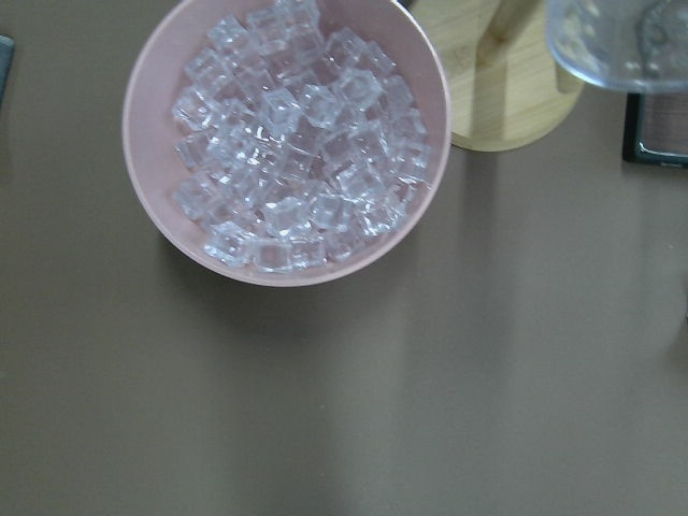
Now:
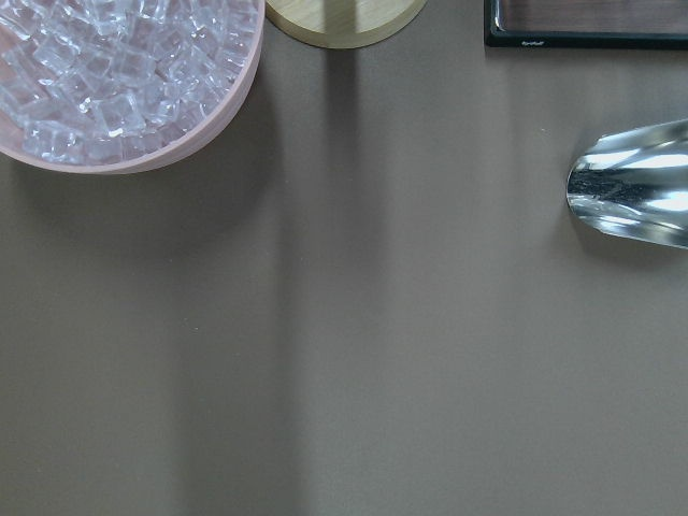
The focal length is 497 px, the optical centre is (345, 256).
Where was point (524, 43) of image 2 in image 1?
[662, 164]
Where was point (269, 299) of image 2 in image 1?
[396, 385]
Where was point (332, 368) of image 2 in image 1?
[450, 456]
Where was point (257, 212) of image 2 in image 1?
[391, 301]
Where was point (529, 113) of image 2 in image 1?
[659, 229]
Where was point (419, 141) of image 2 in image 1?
[551, 247]
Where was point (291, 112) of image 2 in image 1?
[431, 208]
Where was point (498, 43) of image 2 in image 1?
[637, 161]
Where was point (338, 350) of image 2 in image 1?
[457, 440]
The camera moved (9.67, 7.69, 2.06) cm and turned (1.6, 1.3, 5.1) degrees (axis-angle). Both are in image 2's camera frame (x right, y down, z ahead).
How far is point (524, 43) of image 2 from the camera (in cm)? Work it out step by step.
Match in image 1: (662, 164)
Lens distortion: small
Without the rotation = (662, 164) rotated by (-1.6, -1.3, -5.1) degrees = (636, 153)
Parallax in x = 636 - 524 = 112 px
Pixels from centre = 636 - 345 = 291 px
Depth = (focal length * move right - pixels from centre * move ahead) / parallax = (497 * 9.67 - 291 * 2.06) / 112 = (4805.99 - 599.46) / 112 = 4206.53 / 112 = 37.6 cm
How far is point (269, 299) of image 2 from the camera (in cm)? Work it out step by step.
Match in image 1: (396, 385)
Lens distortion: small
Without the rotation = (396, 385) rotated by (-1.6, -1.3, -5.1) degrees = (397, 395)
Parallax in x = 397 - 269 = 128 px
Pixels from centre = 397 - 345 = 52 px
Depth = (focal length * move right - pixels from centre * move ahead) / parallax = (497 * 9.67 - 52 * 2.06) / 128 = (4805.99 - 107.12) / 128 = 4698.87 / 128 = 36.7 cm
